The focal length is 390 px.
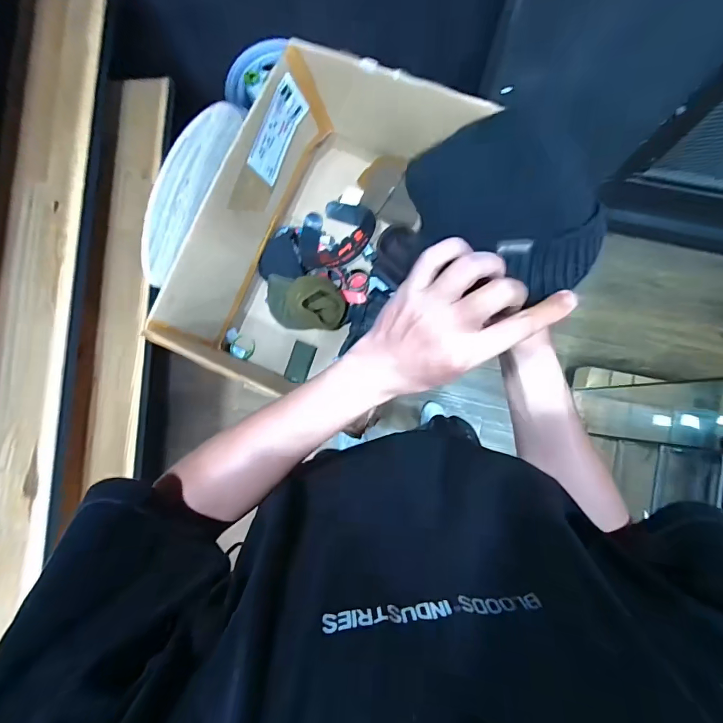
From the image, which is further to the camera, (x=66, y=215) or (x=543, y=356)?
(x=66, y=215)

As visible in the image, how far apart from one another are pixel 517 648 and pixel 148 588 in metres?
0.211

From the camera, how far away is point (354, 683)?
0.177m

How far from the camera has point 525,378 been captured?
37.8 centimetres

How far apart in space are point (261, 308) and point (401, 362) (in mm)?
878

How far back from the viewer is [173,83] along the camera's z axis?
99.6 centimetres

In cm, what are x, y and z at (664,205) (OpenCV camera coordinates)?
(114.0, -58.6, 148.5)

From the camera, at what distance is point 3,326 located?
72.7 centimetres

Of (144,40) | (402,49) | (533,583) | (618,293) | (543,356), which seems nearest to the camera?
(533,583)

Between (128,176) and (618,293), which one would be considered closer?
(128,176)

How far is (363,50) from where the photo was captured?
1.086 m

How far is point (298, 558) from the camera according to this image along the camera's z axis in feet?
0.816

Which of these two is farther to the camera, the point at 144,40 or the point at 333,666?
the point at 144,40

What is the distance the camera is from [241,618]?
207mm

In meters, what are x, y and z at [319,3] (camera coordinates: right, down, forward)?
(-0.107, -0.910, 1.004)

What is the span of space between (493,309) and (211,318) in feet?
2.698

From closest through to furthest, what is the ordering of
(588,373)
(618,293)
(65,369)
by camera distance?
(65,369)
(588,373)
(618,293)

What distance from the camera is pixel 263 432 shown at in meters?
0.335

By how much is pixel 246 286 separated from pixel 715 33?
1.111m

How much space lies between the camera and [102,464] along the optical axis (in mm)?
952

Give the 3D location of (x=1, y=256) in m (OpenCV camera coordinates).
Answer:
(-0.674, -0.197, 0.739)

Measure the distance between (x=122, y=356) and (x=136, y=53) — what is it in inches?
28.38

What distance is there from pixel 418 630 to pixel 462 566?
0.187 feet
